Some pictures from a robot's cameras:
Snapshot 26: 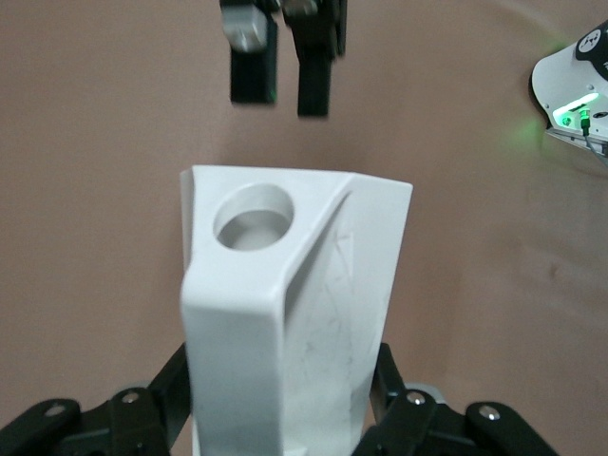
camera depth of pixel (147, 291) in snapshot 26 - 49.8 centimetres
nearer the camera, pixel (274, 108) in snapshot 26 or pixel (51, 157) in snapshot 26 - pixel (51, 157) in snapshot 26
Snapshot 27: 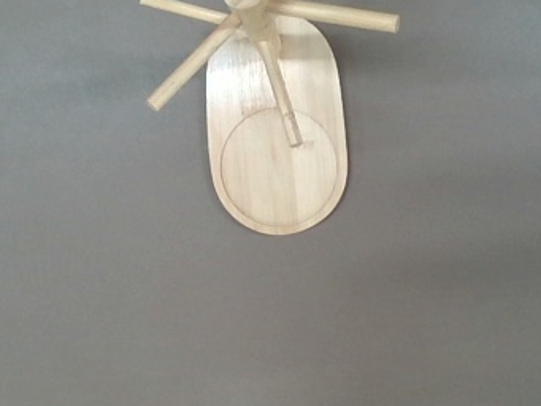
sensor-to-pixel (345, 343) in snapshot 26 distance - 12.7 centimetres
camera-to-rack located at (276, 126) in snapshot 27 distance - 61.7 centimetres
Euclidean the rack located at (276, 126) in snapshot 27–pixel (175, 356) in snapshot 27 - 27.0 centimetres
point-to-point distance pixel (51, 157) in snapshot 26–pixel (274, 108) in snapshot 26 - 32.4 centimetres
